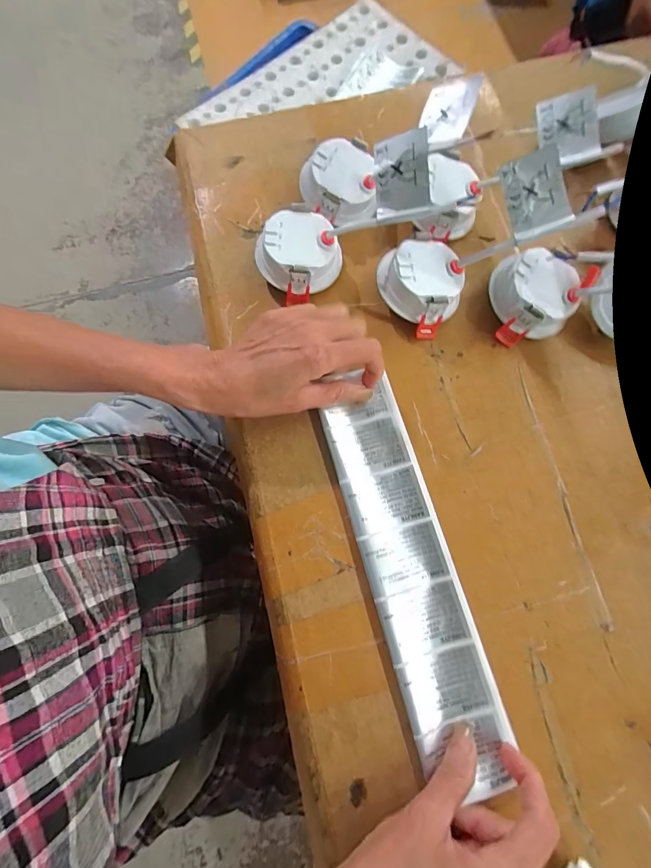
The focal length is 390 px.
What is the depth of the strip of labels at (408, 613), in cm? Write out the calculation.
Endpoints: (353, 404), (483, 801)
Real size ~ 29.7 cm
Size in the image = sqrt((483 - 353)**2 + (801 - 404)**2) = 418 px
Depth = focal length * real size / size in the image = 390 * 29.7 / 418 = 27.7 cm
